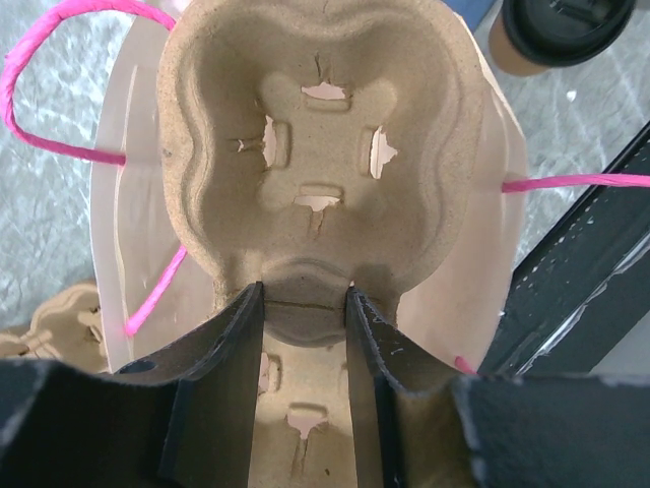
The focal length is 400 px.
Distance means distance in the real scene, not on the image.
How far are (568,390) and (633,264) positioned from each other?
46.0cm

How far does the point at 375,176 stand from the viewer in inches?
6.60

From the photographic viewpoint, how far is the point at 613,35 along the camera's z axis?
278 mm

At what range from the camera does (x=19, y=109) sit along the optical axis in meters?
0.427

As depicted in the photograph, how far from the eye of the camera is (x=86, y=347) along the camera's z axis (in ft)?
1.404

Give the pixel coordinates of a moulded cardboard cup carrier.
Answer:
[316,122]

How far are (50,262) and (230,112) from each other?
1.369ft

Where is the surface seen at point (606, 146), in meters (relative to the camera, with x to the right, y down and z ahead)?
(0.275, -0.097, 0.382)

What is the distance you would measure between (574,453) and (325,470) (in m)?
0.170

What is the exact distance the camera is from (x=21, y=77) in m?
0.422

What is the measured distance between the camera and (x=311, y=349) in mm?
166

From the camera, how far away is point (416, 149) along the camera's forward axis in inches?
5.36

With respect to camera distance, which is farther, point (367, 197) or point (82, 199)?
point (82, 199)

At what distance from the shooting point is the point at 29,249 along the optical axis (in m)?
0.451

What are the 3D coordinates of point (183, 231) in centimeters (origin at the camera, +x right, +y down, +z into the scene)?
(-5.0, -0.5, 14.0)

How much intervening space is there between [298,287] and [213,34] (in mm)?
89

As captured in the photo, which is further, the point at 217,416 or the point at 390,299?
the point at 390,299
